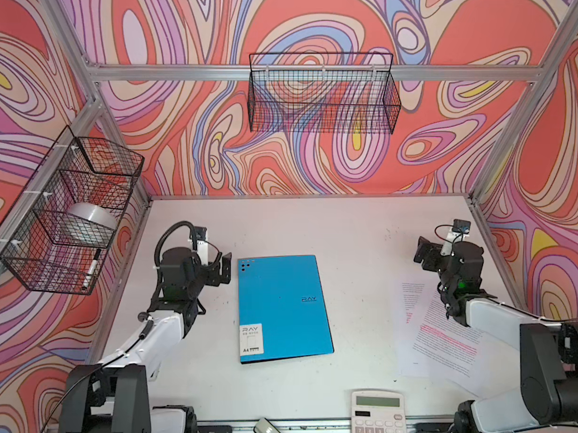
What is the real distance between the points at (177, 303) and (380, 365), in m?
0.521
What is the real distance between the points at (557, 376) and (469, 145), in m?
0.863
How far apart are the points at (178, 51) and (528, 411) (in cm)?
104.3
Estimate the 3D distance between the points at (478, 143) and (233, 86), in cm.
79.3
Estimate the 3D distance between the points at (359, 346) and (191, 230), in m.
0.516
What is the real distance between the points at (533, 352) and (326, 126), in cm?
83.3
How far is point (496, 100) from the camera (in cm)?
101.6
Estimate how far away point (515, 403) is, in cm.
53.5
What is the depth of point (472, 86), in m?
0.985
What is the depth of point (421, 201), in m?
1.271
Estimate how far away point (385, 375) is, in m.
0.851
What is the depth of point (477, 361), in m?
0.868
